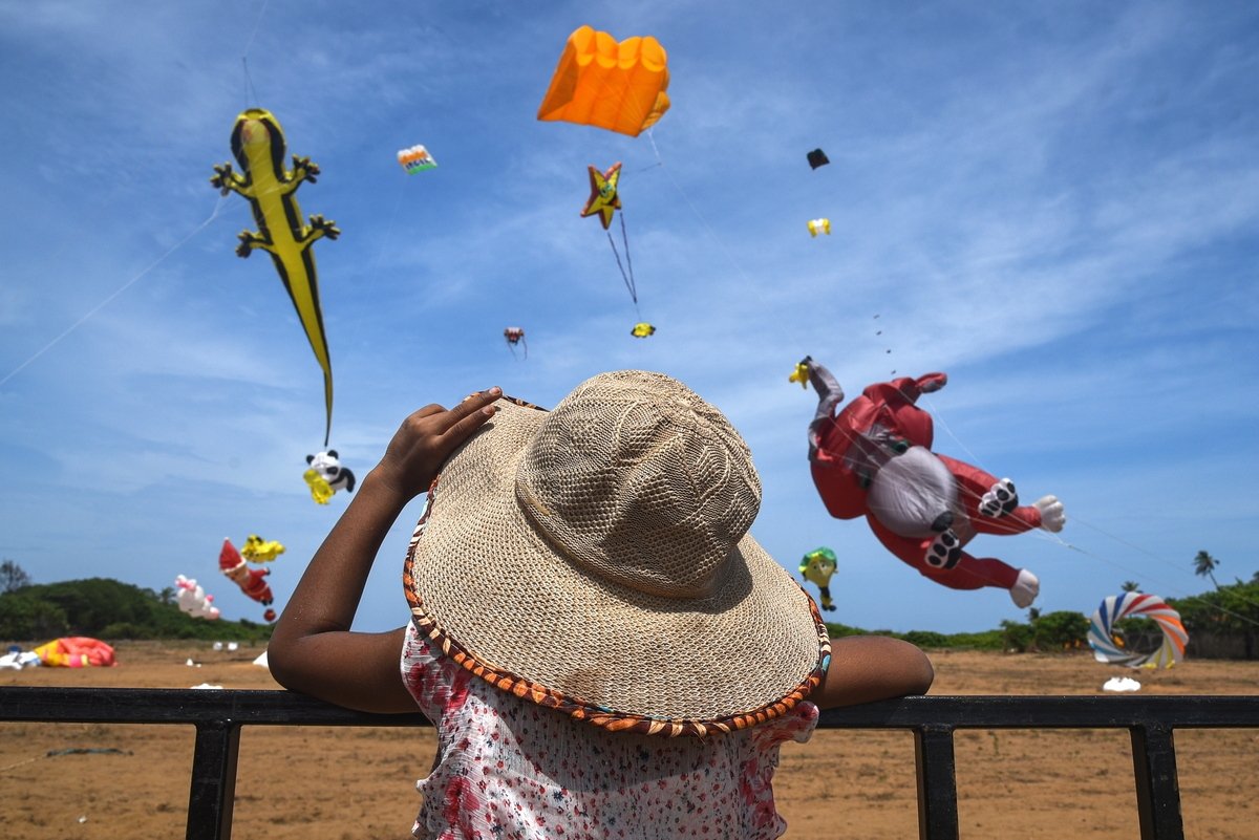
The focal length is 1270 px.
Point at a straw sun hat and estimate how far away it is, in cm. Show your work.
Position in the image: (615, 563)
Opposite edges: (445, 469), (818, 681)
Apparent size = √((818 - 445)² + (681 - 469)²) = 429 px
Real size ≈ 37.0 cm
Depth = focal length · real size / apparent size = 1270 · 37.0 / 429 = 109.5 cm
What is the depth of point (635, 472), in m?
1.07
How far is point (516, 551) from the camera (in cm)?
111.2
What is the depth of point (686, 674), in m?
1.08
